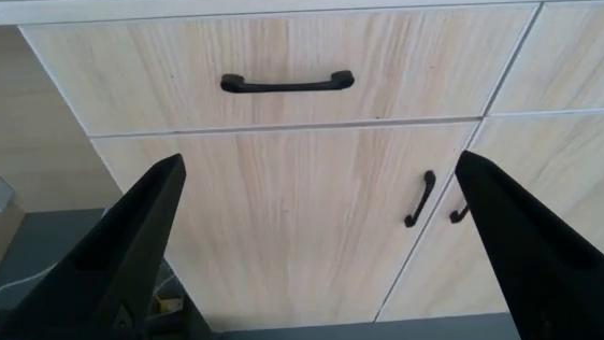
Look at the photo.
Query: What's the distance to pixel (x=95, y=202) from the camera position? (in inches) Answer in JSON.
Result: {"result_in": 48.8}
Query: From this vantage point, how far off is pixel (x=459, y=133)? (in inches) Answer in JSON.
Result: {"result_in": 18.5}
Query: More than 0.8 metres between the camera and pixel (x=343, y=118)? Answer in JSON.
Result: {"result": false}
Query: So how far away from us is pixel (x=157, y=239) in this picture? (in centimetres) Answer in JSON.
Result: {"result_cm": 9.4}
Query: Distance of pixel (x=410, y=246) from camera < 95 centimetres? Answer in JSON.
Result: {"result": true}
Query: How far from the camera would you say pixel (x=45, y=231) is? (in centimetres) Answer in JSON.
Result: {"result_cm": 119.4}
